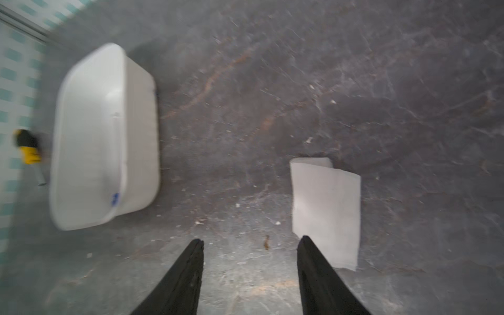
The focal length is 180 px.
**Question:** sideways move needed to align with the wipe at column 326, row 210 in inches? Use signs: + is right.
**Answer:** 3.2

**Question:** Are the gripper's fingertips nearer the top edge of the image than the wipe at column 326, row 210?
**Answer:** no

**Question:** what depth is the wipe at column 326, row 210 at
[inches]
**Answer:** 7.3

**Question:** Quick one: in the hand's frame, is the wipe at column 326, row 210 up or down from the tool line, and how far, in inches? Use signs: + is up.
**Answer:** -1.8

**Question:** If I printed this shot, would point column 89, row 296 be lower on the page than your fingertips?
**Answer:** yes

